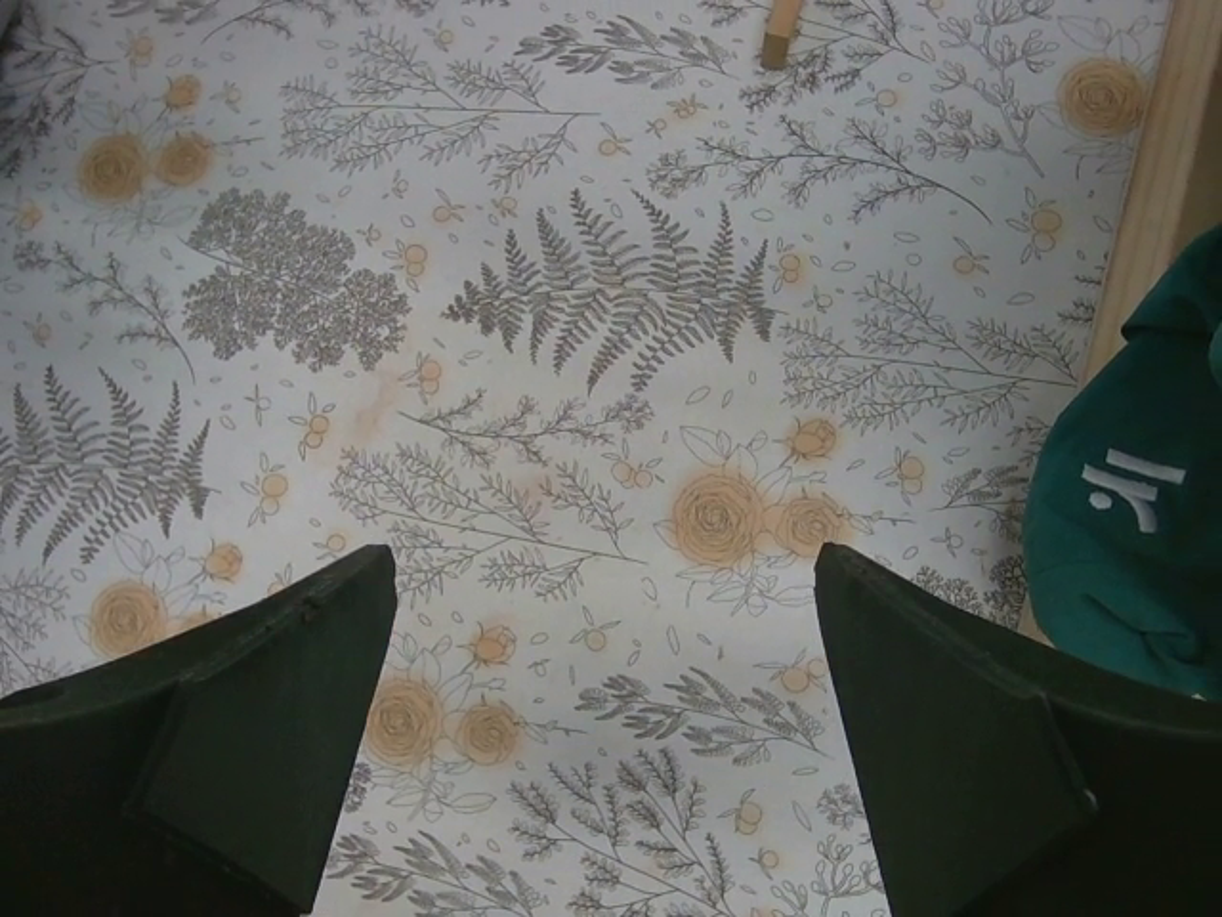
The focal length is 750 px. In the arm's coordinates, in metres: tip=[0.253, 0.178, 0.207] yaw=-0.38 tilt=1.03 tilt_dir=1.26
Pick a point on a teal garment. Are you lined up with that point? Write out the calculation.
Teal garment: pixel (1121, 526)
Going straight down, the gripper lands at: (661, 575)
Gap right in the picture ≈ 0.168 m
Gap up in the picture ≈ 0.016 m
Picture right, in the arm's axes = (cos(yaw), sin(yaw)) = (cos(-0.38), sin(-0.38)) = (0.929, -0.371)
Picture up, in the arm's axes = (-sin(yaw), cos(yaw)) = (0.371, 0.929)
Move = gap right × picture right + gap up × picture up = 0.168 × (0.929, -0.371) + 0.016 × (0.371, 0.929) = (0.162, -0.047) m
Target = tip + move = (0.253, 0.178) + (0.162, -0.047) = (0.415, 0.131) m
Length of the move = √(0.162² + (-0.047)²) = 0.169 m
Lined up (within 0.02 m)? 0.169 ≥ 0.02, so no
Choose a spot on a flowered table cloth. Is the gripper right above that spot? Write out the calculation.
Flowered table cloth: pixel (558, 300)
Going straight down, the gripper lands at: (661, 575)
Gap right in the picture ≈ -0.048 m
Gap up in the picture ≈ 0.131 m
Picture right, in the arm's axes = (cos(yaw), sin(yaw)) = (cos(-0.38), sin(-0.38)) = (0.929, -0.371)
Picture up, in the arm's axes = (-sin(yaw), cos(yaw)) = (0.371, 0.929)
Move = gap right × picture right + gap up × picture up = -0.048 × (0.929, -0.371) + 0.131 × (0.371, 0.929) = (0.004, 0.140) m
Target = tip + move = (0.253, 0.178) + (0.004, 0.140) = (0.257, 0.318) m
Length of the move = √(0.004² + 0.140²) = 0.140 m
Lined up (within 0.02 m)? 0.140 ≥ 0.02, so no
